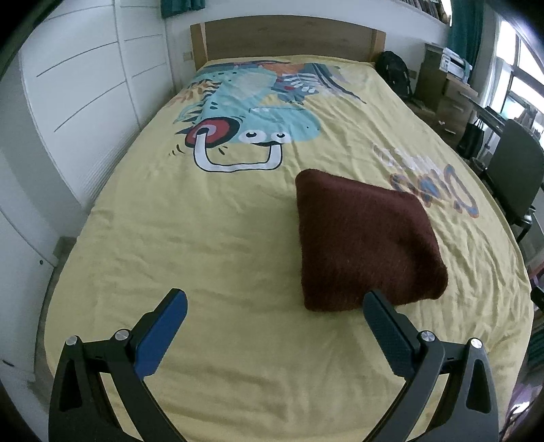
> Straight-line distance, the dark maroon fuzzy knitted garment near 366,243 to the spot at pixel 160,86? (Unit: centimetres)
181.9
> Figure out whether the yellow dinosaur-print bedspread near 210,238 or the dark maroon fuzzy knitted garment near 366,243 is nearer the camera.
dark maroon fuzzy knitted garment
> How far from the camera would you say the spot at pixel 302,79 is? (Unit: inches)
40.1
